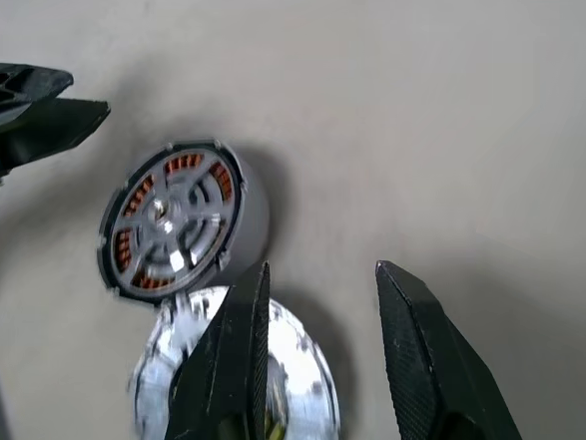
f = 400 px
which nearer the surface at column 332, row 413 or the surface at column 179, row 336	surface at column 332, row 413
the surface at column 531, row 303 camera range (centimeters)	12
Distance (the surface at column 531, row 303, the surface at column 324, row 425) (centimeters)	7
